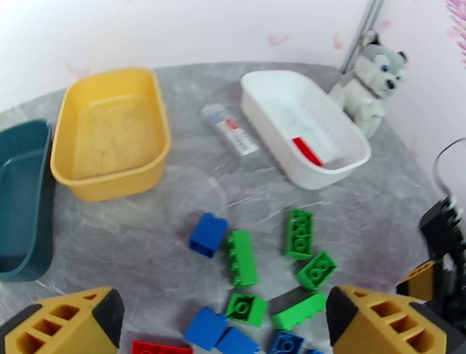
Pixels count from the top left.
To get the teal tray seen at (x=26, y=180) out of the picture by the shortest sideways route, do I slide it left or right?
left
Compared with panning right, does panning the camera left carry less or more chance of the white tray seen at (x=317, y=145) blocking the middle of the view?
less
